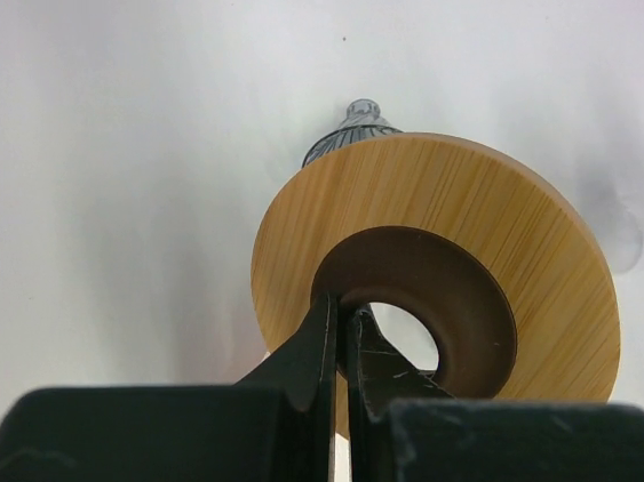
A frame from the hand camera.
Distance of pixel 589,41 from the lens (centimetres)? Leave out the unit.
52.0
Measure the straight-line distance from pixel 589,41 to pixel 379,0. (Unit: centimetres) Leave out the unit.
26.4
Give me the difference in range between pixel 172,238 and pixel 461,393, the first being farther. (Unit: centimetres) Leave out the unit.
25.7
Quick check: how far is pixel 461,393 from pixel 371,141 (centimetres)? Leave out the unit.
8.0
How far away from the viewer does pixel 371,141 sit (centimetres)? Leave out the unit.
12.5
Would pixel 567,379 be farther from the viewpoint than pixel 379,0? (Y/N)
N
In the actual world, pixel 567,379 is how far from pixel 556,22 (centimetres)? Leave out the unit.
53.1
